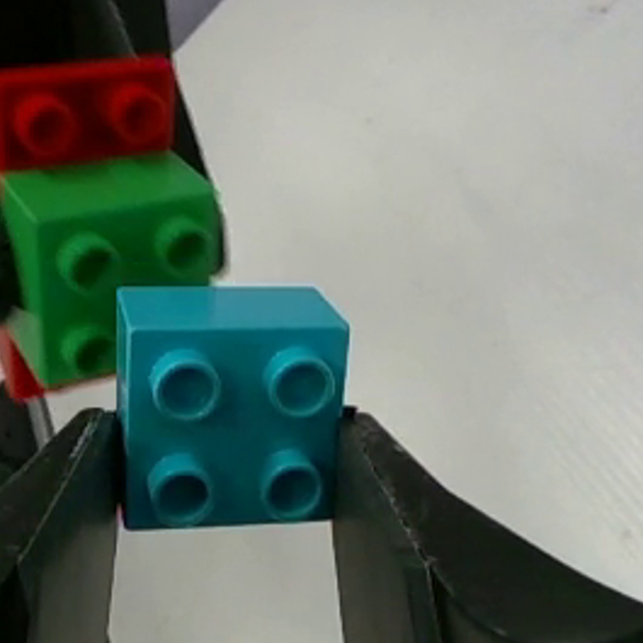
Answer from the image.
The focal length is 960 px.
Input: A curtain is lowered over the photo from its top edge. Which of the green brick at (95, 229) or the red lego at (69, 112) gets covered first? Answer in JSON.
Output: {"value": "the red lego"}
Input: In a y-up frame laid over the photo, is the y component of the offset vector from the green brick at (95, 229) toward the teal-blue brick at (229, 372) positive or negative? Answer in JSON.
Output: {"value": "negative"}
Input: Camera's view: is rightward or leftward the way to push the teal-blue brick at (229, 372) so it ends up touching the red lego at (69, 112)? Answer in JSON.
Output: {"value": "leftward"}
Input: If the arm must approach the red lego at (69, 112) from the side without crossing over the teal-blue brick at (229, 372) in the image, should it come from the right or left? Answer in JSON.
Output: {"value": "left"}
